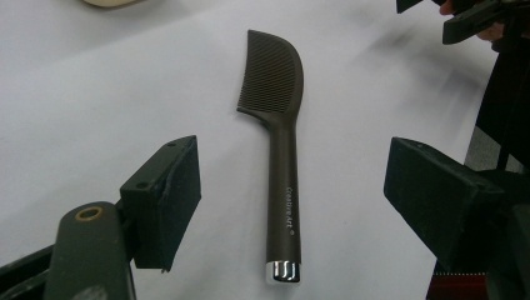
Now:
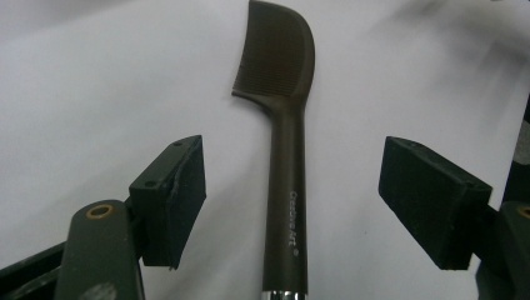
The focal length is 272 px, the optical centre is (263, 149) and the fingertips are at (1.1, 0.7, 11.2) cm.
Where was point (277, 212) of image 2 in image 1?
[276, 203]
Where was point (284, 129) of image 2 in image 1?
[280, 140]
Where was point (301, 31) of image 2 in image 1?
[292, 58]
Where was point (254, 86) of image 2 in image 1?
[254, 104]
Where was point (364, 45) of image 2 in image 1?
[346, 71]
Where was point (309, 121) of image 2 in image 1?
[299, 133]
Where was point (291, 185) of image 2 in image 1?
[287, 182]
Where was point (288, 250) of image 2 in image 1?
[285, 231]
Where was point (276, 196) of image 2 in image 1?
[275, 192]
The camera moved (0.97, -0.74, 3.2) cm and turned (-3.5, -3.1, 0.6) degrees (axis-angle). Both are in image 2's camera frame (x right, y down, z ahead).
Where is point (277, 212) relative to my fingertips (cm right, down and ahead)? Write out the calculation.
Match in image 1: (276, 203)
Lens distortion: small
With the camera's turn undone = (276, 203) rotated by (3.5, 3.1, -0.6) degrees = (291, 186)
Parallax in y = 186 - 212 = -26 px
Pixels from centre = 186 - 149 = 37 px
Depth = (focal length · move down - pixels from centre · move ahead) / parallax = (272 · (-0.74) - 37 · 3.2) / (-26) = (-201.28 - 118.4) / (-26) = -319.68 / (-26) = 12.3 cm
Right of the camera = (x - centre x) · depth / focal length = (277 - 263) · 12.3 / 272 = 0.6 cm
Down from the camera = (y - centre y) · depth / focal length = (212 - 149) · 12.3 / 272 = 2.8 cm
Offset = (right, down, depth) - fingertips = (0.6, 2.8, 12.3) - (1.1, 0.7, 11.2) = (-0.5, 2.1, 1.1) cm
Between the fingers? no
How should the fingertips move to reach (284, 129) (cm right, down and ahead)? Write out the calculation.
Match in image 1: (280, 140)
Lens distortion: small
With the camera's turn undone = (280, 140) rotated by (3.5, 3.1, -0.6) degrees = (295, 123)
Parallax in x = 295 - 284 = 11 px
Pixels from centre = 295 - 263 = 32 px
Depth = (focal length · move right - pixels from centre · move ahead) / parallax = (272 · 0.97 - 32 · 3.2) / 11 = (263.84 - 102.4) / 11 = 161.44 / 11 = 14.7 cm
Right of the camera = (x - centre x) · depth / focal length = (284 - 263) · 14.7 / 272 = 1.1 cm
Down from the camera = (y - centre y) · depth / focal length = (129 - 149) · 14.7 / 272 = -1.1 cm
Offset = (right, down, depth) - fingertips = (1.1, -1.1, 14.7) - (1.1, 0.7, 11.2) = (0.0, -1.8, 3.5) cm
Between the fingers? no
